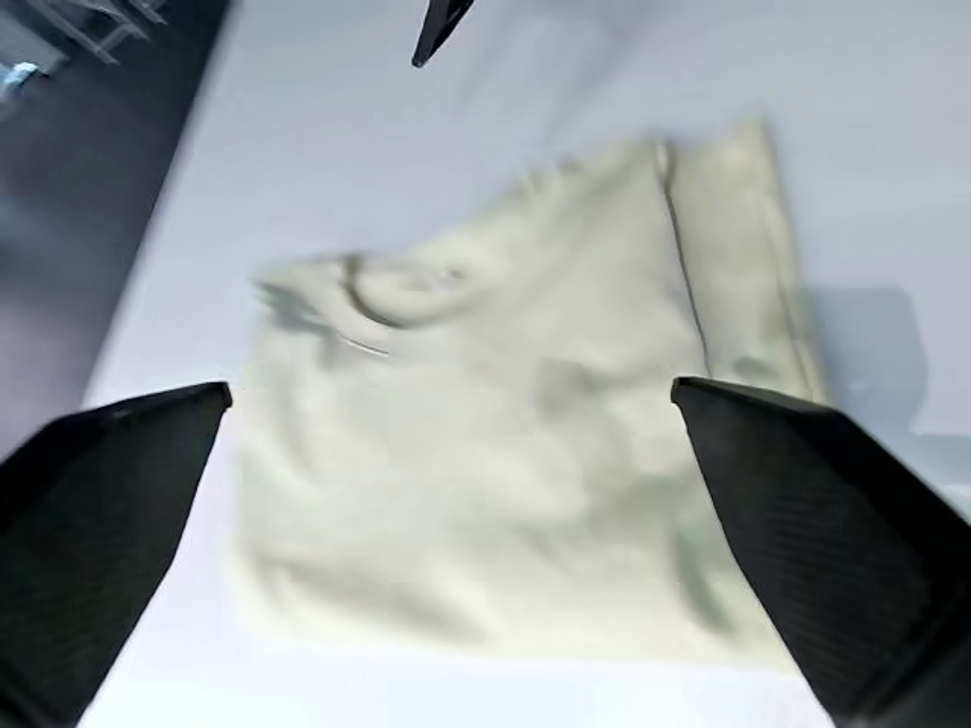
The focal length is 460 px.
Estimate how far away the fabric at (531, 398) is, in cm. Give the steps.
True span ~ 27.4 cm
Edge pixels: (518, 652), (543, 172)
Apparent span = sqrt((543 - 518)**2 + (652 - 172)**2) = 481 px
Distance = focal length * true span / apparent span = 460 * 27.4 / 481 = 26.2 cm
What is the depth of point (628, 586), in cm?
18.4
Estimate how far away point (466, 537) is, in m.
0.228
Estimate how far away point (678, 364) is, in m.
0.208
